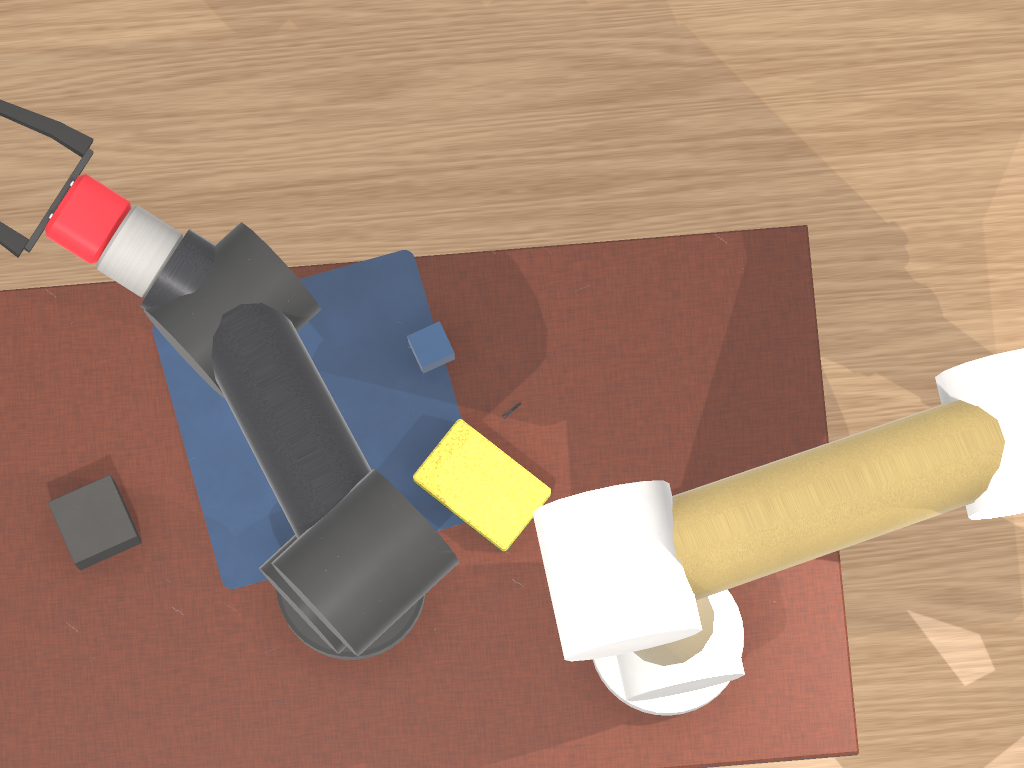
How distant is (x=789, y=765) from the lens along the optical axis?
426.4 cm

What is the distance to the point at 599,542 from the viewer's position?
299.1 cm

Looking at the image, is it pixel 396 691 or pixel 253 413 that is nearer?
pixel 253 413

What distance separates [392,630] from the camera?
3625mm

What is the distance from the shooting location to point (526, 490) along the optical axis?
365.4cm

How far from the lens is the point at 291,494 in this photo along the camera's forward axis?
3271 millimetres

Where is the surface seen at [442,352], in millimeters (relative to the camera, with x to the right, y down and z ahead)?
(-65, -30, 3671)

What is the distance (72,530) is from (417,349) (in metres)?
0.36

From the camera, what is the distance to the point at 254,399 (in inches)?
131.20

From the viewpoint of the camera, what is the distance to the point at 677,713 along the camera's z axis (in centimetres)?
363.1

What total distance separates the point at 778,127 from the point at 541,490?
0.87 m

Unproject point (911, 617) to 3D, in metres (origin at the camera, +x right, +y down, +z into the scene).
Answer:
(0.438, 0.256, 4.292)

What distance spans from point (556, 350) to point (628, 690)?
0.37m

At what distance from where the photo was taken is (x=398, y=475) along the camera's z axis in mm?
3685

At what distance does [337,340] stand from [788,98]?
879 mm

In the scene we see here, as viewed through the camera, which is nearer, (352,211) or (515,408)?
(515,408)

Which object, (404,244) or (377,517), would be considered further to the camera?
(404,244)
